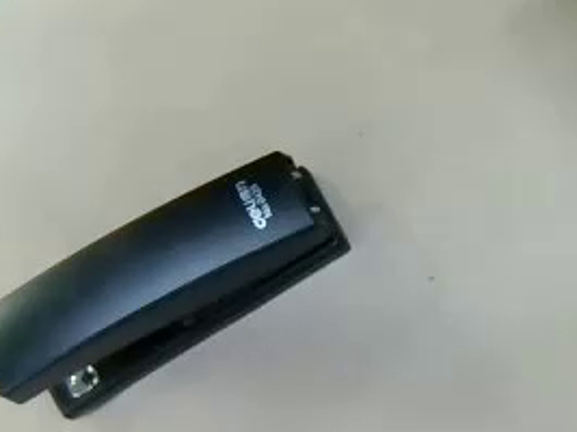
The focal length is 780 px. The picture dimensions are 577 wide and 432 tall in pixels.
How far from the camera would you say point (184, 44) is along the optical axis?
0.979ft

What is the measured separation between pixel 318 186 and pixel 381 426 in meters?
0.083

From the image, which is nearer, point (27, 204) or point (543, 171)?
point (543, 171)

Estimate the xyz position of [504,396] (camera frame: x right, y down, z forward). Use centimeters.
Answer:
(6.6, 5.6, 23.0)

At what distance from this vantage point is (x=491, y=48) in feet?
0.841

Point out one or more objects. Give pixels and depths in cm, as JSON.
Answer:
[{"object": "matte black stapler", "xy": [160, 284], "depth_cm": 22.8}]

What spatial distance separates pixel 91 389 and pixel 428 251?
12.8 cm

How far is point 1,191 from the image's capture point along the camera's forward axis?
0.315 meters

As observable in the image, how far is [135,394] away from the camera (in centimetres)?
27.4

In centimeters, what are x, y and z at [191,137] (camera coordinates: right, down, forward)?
(-3.6, -2.9, 28.8)

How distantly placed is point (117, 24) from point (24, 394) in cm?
15.5

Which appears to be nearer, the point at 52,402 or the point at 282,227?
the point at 282,227

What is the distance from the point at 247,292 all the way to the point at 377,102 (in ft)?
0.256

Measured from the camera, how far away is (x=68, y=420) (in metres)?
0.281

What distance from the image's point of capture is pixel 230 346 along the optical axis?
0.264 metres

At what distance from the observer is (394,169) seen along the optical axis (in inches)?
10.16

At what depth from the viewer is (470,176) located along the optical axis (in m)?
0.249

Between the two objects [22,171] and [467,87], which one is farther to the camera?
[22,171]
